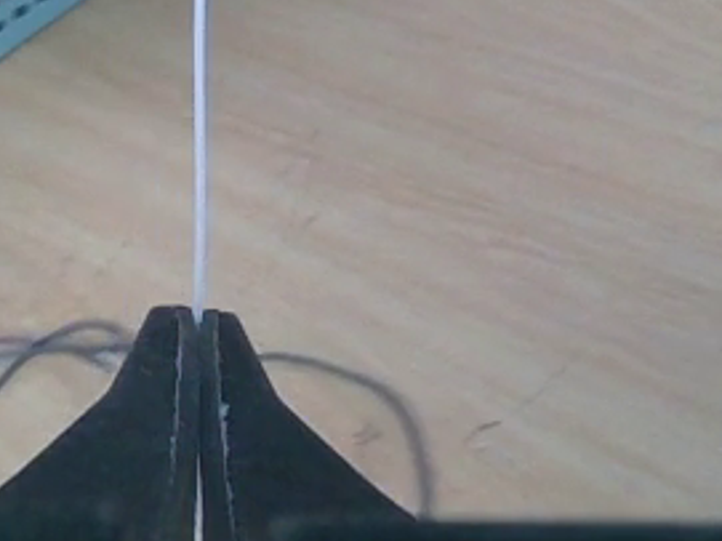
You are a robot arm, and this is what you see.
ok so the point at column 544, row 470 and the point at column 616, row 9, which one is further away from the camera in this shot point at column 616, row 9
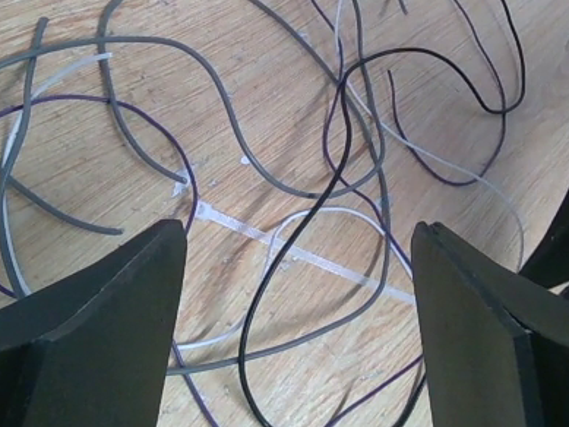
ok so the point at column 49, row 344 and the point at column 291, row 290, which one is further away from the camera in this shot point at column 291, row 290
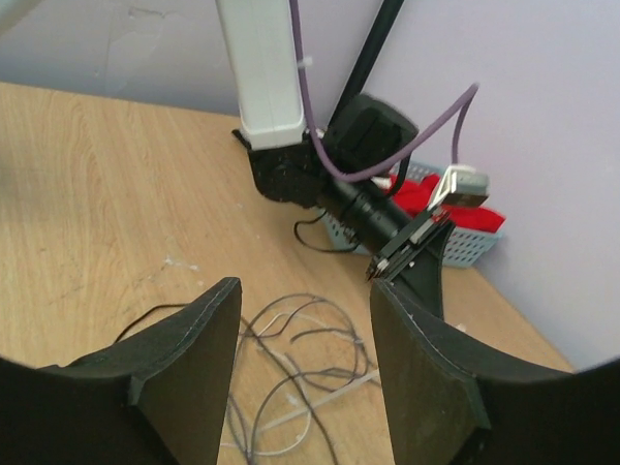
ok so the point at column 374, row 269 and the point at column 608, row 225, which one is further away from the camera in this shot point at column 608, row 225
